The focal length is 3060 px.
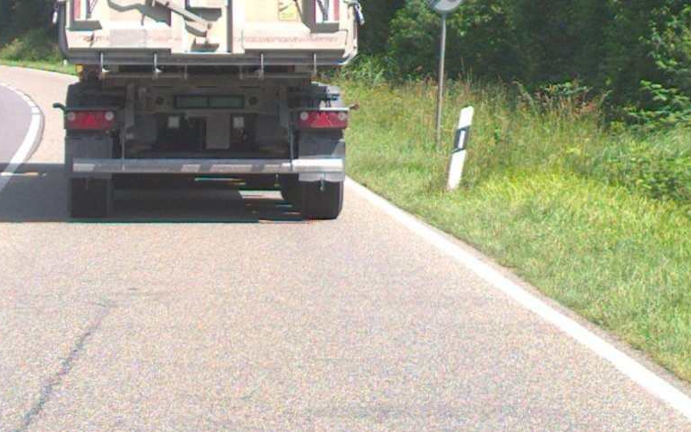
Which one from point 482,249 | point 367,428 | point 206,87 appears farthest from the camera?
point 206,87

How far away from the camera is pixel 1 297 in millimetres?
18903

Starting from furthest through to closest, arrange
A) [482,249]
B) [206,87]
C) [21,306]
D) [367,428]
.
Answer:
1. [206,87]
2. [482,249]
3. [21,306]
4. [367,428]

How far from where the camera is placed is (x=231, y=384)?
1415 cm

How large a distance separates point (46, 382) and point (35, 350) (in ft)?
4.59

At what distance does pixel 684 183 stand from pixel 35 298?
835 cm

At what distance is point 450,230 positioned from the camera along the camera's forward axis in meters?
26.5

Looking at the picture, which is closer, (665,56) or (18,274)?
(18,274)

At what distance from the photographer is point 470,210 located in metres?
28.4

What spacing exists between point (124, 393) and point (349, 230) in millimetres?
12647

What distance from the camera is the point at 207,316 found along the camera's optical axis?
17806 mm

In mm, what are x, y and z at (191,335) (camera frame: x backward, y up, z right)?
(-16422, -637, -825)

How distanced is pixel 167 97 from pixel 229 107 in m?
0.57

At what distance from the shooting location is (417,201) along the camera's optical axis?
102ft

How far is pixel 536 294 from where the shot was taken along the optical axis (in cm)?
1950

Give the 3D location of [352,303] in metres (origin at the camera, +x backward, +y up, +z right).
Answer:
(-18.56, -0.53, 0.04)

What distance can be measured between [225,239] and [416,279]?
15.5 feet

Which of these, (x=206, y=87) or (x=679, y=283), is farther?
(x=206, y=87)

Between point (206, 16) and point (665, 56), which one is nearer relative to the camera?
point (206, 16)

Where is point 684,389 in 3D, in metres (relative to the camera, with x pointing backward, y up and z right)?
(-14.14, -0.79, 1.56)

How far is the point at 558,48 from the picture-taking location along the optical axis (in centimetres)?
5887

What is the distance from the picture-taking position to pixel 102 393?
13756mm

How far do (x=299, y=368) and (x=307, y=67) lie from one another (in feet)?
34.7
